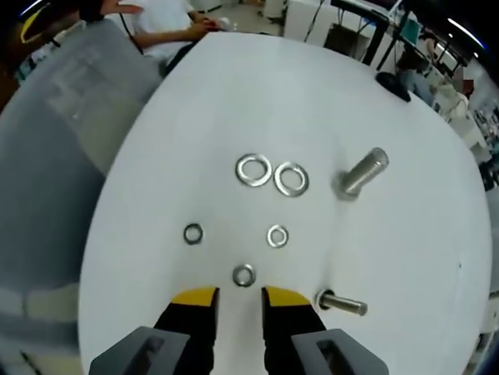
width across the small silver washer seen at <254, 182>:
3.4 centimetres
